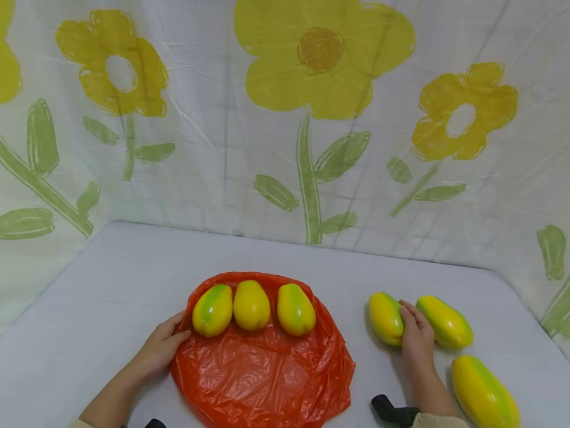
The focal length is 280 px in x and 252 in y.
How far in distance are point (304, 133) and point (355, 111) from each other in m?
0.097

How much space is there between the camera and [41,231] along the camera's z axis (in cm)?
45.3

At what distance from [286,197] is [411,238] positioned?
1.040 ft

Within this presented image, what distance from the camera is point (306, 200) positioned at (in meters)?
0.638

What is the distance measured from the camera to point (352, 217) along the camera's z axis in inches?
26.02

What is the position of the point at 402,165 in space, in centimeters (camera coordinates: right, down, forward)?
(22.5, -10.5, 56.6)

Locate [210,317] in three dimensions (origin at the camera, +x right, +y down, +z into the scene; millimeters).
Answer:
(-125, 193, 462)

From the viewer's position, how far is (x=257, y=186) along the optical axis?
0.616 meters

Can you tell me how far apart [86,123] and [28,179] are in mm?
152

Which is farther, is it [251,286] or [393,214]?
[393,214]

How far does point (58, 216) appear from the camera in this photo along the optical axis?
1.635ft

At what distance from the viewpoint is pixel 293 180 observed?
0.598m

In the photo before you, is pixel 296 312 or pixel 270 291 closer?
pixel 296 312

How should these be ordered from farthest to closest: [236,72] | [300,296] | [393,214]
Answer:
[393,214]
[300,296]
[236,72]

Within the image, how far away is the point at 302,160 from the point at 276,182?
0.253 ft

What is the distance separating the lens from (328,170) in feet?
1.930

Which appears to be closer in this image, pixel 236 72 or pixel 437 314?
pixel 236 72

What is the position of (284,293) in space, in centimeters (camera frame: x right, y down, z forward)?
(-0.1, 16.6, 53.4)

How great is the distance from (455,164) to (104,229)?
773mm

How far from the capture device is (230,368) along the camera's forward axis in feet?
1.472

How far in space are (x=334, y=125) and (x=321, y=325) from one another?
0.400 metres

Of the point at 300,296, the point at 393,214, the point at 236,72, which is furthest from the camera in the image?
the point at 393,214

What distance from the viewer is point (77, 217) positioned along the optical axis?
55.9cm
